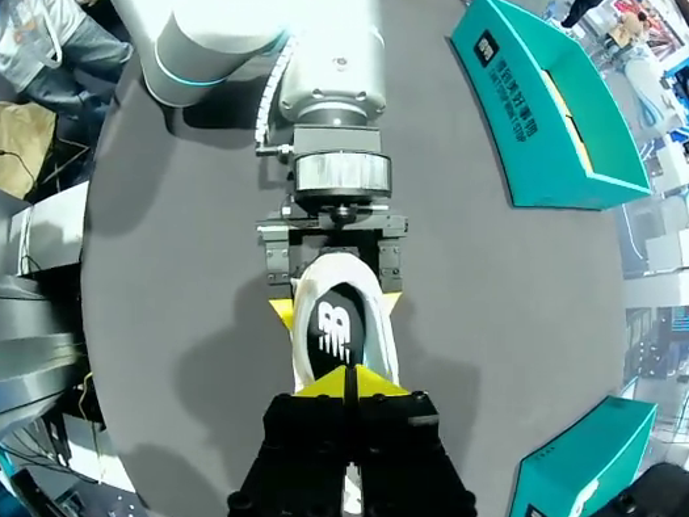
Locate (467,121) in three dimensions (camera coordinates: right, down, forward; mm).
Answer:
(188, -213, 361)

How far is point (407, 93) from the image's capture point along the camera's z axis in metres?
0.354

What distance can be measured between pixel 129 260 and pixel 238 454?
0.883 feet

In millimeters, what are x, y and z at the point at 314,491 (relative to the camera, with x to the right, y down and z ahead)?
(-8, 58, 51)

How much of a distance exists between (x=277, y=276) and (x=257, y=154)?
109 mm

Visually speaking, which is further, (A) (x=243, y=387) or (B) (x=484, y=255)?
(B) (x=484, y=255)

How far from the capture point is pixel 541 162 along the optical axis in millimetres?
277

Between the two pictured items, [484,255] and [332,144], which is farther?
[484,255]

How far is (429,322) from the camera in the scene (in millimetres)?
307

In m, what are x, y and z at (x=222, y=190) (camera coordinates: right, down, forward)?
(-0.143, -0.080, 0.298)

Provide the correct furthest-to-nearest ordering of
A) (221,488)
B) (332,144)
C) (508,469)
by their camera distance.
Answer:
(508,469) → (221,488) → (332,144)

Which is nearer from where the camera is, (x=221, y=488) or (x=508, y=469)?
(x=221, y=488)

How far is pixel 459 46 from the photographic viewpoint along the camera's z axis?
1.228 feet

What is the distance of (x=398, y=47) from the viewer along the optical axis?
1.214ft

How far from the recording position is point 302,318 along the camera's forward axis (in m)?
0.201

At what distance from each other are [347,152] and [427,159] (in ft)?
0.721

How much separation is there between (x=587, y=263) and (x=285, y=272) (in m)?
0.503

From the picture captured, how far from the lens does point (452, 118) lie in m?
0.357

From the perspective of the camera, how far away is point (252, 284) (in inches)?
11.33

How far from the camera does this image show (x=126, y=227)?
273mm

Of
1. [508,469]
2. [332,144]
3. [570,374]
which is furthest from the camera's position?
[570,374]

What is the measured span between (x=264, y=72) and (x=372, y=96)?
0.236m

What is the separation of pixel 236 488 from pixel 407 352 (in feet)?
0.933
